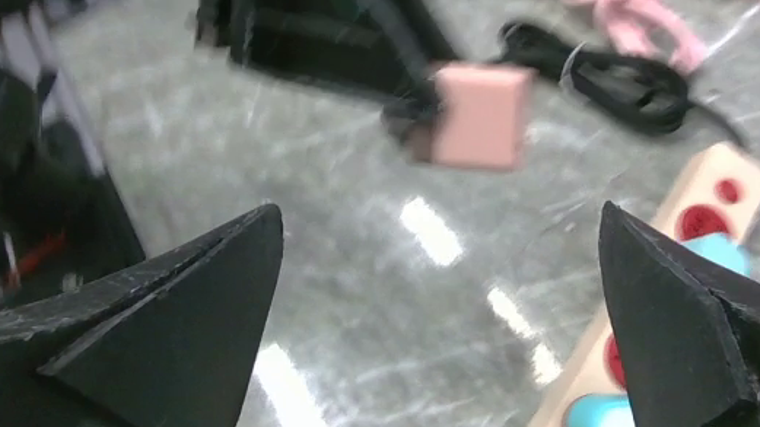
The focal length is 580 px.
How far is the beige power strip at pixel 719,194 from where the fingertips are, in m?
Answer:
0.270 m
